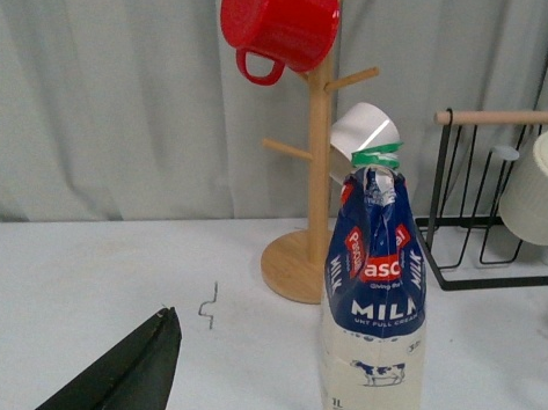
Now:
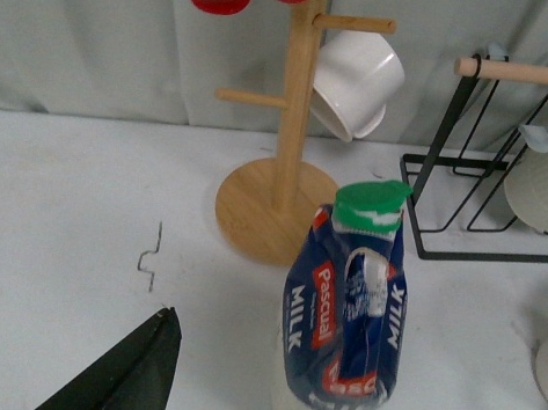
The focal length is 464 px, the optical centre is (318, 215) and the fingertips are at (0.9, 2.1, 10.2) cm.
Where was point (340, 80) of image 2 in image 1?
[351, 140]
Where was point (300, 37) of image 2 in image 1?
[317, 101]
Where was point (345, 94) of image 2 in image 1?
[356, 149]
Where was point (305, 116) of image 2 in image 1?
[327, 168]
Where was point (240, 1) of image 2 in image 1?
[275, 77]
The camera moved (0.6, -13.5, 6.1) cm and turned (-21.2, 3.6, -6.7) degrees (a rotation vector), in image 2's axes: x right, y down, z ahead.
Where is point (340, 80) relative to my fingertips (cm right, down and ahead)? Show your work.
Same point in image 1: (351, 140)
Lens distortion: small
Without the rotation = (351, 140) rotated by (21.2, -3.6, 6.7) degrees = (345, -52)
Parallax in y = -52 − 80 = -132 px
Pixels from centre = -52 − 215 = -267 px
Depth = (focal length × move down − pixels from centre × move ahead) ÷ parallax = (464 × (-13.5) − (-267) × 6.1) ÷ (-132) = (-6264 − (-1628.7)) ÷ (-132) = -4635.3 ÷ (-132) = 35.1 cm
Right of the camera = (x − centre x) × depth ÷ focal length = (340 − 318) × 35.1 ÷ 464 = 1.7 cm
Down from the camera = (y − centre y) × depth ÷ focal length = (80 − 215) × 35.1 ÷ 464 = -10.2 cm
From the fingertips = (right, down, depth) − fingertips = (1.7, -10.2, 35.1) − (0.9, 2.1, 10.2) = (0.8, -12.3, 24.9) cm
If I closed now, would that point be between the fingertips? no
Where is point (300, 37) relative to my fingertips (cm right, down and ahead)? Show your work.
Same point in image 1: (317, 101)
Lens distortion: small
Without the rotation = (317, 101) rotated by (21.2, -3.6, 6.7) degrees = (312, -111)
Parallax in y = -111 − 37 = -148 px
Pixels from centre = -111 − 215 = -326 px
Depth = (focal length × move down − pixels from centre × move ahead) ÷ parallax = (464 × (-13.5) − (-326) × 6.1) ÷ (-148) = (-6264 − (-1988.6)) ÷ (-148) = -4275.4 ÷ (-148) = 28.9 cm
Right of the camera = (x − centre x) × depth ÷ focal length = (300 − 318) × 28.9 ÷ 464 = -1.1 cm
Down from the camera = (y − centre y) × depth ÷ focal length = (37 − 215) × 28.9 ÷ 464 = -11.1 cm
From the fingertips = (right, down, depth) − fingertips = (-1.1, -11.1, 28.9) − (0.9, 2.1, 10.2) = (-2.0, -13.2, 18.7) cm
If I closed now, would that point be between the fingertips? no
